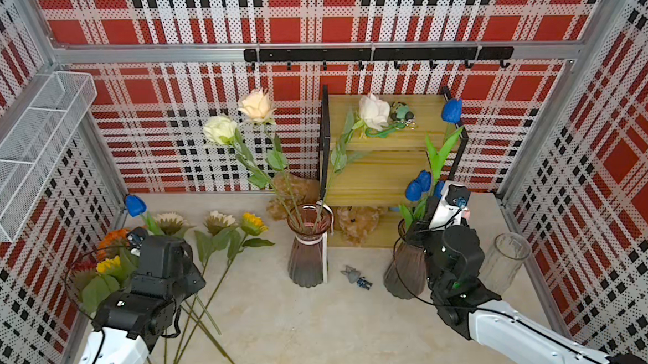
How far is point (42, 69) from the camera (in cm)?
90.5
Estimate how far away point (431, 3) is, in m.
0.86
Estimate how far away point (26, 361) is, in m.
0.85
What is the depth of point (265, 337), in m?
0.95
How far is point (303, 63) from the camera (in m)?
0.96
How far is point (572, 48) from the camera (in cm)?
92.0
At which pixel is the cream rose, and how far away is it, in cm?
(257, 104), 77.8 cm
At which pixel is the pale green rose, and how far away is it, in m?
(221, 129), 0.802 m
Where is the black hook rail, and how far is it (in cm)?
(432, 55), 91.1 cm
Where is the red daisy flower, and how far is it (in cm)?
(81, 273), 100.8 cm
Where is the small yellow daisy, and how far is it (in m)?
(116, 260), 1.013 m
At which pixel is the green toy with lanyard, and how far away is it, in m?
(401, 117), 0.894 m
